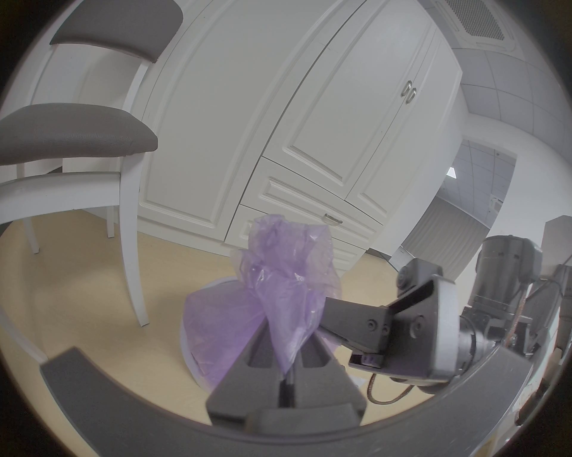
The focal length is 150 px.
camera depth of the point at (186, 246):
0.576 metres
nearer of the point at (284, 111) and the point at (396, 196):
The point at (284, 111)
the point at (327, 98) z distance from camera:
0.406 metres
